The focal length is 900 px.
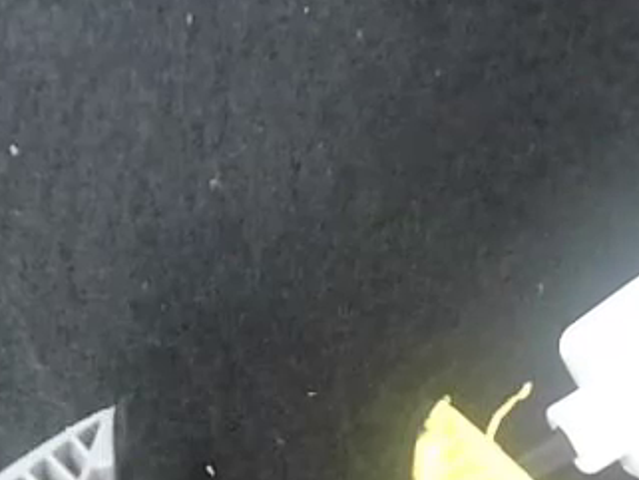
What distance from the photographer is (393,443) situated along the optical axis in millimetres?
143

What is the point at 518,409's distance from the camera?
148mm

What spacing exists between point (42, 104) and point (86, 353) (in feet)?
0.127

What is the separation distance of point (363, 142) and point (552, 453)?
0.187 feet

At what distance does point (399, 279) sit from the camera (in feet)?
0.481

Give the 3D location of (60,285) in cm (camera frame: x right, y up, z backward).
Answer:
(-3.9, -0.7, -13.5)

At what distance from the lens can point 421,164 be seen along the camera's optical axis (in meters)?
0.149

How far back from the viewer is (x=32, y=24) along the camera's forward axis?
138 millimetres

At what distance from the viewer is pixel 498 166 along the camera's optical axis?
0.496 ft

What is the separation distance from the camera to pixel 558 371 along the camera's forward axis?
150 mm

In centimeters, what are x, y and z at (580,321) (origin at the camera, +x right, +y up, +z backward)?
(4.1, -1.3, -15.0)

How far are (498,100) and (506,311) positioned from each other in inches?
1.33

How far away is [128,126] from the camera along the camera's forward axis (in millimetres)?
139

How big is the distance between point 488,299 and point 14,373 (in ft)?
0.248

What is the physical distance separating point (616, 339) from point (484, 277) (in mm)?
22

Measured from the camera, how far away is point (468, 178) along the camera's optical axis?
0.150 meters

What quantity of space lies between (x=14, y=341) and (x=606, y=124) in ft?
0.330

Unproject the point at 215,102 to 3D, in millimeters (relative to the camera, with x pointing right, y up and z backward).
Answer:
(-16, 21, -142)
